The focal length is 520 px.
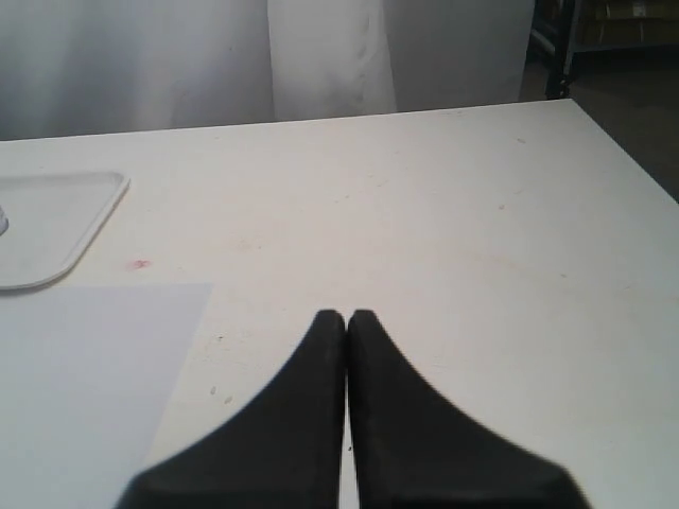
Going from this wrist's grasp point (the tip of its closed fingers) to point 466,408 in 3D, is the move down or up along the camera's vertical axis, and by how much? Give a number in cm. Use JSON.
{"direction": "down", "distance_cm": 6.9}

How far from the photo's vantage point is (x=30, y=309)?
40.1 centimetres

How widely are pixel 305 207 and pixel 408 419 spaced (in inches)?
17.01

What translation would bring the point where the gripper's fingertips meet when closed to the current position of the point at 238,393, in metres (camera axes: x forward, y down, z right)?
(0.203, 0.066, -0.064)

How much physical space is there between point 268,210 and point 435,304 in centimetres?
19.7

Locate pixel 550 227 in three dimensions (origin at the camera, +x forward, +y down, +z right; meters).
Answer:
(0.446, -0.004, 0.179)

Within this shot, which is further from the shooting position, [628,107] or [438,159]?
[628,107]

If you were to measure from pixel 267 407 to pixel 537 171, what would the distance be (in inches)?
19.88

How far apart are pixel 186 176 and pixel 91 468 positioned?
33.6cm

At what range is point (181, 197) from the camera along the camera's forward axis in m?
0.53

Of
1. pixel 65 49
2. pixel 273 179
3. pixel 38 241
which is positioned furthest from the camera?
pixel 65 49

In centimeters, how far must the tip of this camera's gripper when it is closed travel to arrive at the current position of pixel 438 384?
21.7

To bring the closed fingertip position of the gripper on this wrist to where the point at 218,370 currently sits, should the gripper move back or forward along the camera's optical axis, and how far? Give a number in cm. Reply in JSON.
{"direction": "forward", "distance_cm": 22.0}

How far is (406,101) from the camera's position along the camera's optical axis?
799 mm

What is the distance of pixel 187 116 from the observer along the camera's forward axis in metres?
0.78

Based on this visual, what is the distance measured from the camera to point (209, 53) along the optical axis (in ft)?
2.41

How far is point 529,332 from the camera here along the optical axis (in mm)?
351

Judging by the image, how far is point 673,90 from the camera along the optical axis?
96.62 inches

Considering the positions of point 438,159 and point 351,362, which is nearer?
point 351,362

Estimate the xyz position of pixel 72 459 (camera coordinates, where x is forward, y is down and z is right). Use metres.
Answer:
(0.294, 0.127, -0.148)

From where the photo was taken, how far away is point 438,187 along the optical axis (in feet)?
1.69

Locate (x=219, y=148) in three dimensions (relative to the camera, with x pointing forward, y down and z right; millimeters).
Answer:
(618, -98, -141)

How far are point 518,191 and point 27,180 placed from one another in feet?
1.69

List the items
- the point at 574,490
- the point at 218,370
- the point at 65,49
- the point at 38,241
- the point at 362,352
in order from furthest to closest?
the point at 65,49, the point at 38,241, the point at 218,370, the point at 362,352, the point at 574,490

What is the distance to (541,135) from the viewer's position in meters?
0.59

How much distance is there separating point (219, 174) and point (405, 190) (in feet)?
0.66
